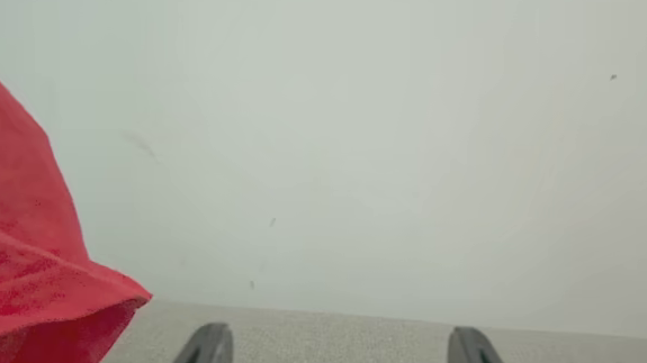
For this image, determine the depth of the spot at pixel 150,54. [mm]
Around 629 mm

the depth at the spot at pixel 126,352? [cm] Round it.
Around 35 cm

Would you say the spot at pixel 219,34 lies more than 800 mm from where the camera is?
No

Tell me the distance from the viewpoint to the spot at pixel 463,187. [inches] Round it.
Around 25 in

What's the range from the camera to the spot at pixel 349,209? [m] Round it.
Around 0.65 m

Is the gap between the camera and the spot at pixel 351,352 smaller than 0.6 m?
Yes

